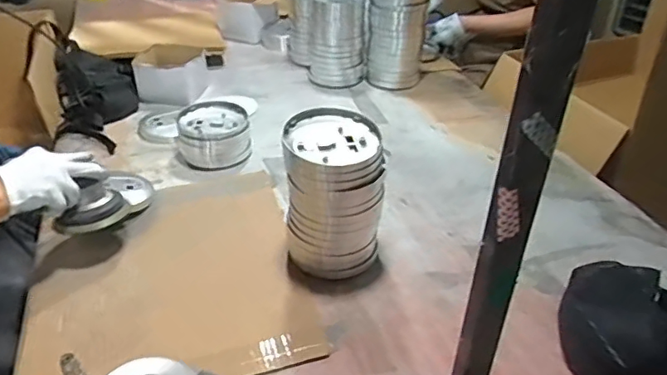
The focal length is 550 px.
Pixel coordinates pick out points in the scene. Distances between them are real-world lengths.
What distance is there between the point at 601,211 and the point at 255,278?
57.7cm

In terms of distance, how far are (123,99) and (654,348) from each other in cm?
106.3

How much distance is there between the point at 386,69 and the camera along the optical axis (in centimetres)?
128.9

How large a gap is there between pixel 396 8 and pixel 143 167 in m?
0.647

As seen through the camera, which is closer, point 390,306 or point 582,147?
point 390,306

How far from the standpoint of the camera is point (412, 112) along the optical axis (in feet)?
3.878

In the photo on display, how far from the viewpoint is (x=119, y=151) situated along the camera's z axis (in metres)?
1.082

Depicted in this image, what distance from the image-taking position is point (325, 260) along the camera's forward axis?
78.6 cm

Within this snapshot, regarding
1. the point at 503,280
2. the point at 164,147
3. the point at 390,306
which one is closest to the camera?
the point at 503,280

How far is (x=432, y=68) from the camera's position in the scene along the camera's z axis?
1.313 metres

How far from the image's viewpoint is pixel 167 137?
3.639ft

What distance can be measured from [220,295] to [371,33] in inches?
30.01

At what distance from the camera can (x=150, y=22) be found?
1589mm

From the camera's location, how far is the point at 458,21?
4.717ft

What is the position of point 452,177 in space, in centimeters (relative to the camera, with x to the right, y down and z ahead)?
(21.6, -1.9, 99.6)

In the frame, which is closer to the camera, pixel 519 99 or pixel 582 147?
pixel 519 99

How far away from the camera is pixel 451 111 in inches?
45.97

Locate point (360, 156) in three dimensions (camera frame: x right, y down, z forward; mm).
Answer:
(36, -42, 735)

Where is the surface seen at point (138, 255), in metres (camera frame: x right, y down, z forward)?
(-0.299, 0.103, 0.841)

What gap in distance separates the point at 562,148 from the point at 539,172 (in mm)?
839

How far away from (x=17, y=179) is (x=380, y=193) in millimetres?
484

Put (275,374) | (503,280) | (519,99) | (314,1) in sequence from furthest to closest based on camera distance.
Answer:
1. (314,1)
2. (275,374)
3. (503,280)
4. (519,99)

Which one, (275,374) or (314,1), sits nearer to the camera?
(275,374)
